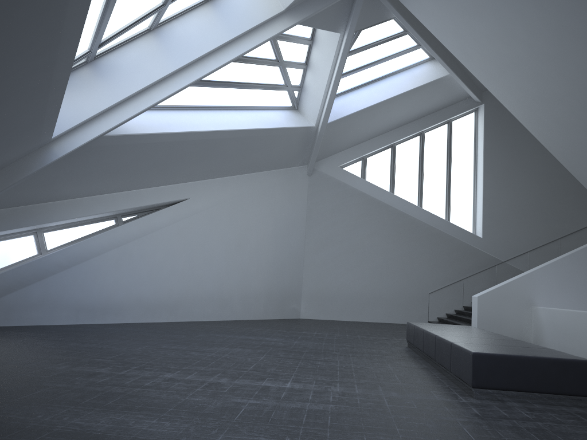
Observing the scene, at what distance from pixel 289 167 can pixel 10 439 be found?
1598 cm

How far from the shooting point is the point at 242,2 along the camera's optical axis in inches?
482

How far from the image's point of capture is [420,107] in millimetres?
20769

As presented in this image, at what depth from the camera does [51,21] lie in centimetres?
500

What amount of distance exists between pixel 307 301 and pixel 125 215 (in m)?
8.19

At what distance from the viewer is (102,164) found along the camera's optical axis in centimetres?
1243

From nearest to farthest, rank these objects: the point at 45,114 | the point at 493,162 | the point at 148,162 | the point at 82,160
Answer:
1. the point at 45,114
2. the point at 82,160
3. the point at 148,162
4. the point at 493,162

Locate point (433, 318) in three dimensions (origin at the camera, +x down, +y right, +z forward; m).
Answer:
(3.96, 5.63, 20.50)

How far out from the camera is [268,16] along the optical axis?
12.5 meters

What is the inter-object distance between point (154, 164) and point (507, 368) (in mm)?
10391

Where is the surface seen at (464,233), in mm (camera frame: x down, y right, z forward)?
(562, 7109, 21191)

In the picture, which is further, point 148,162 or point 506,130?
point 506,130

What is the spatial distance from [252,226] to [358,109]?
237 inches

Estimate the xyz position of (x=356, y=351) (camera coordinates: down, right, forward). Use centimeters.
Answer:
(267, 129, 1033)

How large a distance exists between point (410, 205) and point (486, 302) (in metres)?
7.59

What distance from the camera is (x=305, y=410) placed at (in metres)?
5.18

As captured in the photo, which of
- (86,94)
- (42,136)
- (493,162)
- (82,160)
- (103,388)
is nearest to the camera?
(103,388)

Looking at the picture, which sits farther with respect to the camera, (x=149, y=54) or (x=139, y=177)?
(x=139, y=177)

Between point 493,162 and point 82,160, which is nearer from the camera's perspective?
point 82,160

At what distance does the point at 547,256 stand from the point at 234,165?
14.3 meters

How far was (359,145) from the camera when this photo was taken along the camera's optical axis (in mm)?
20732

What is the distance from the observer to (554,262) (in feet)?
48.5

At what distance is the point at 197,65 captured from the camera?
12.0 metres
